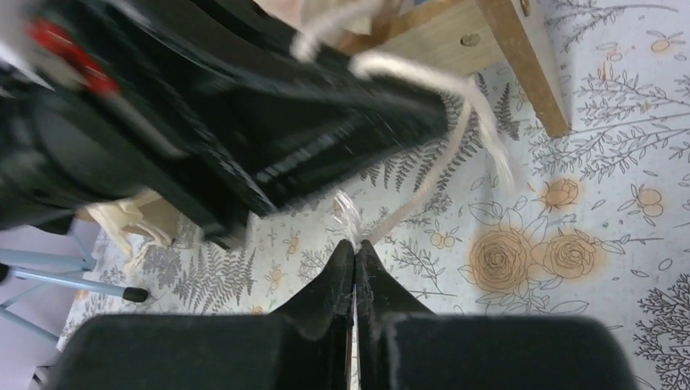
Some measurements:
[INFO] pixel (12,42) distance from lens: 9.6 centimeters
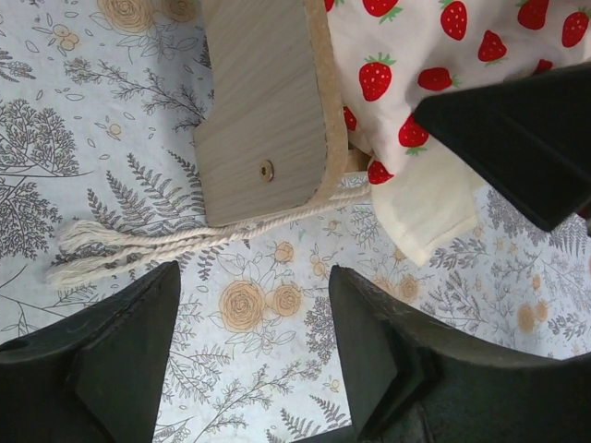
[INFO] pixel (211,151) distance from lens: 27.2 centimeters
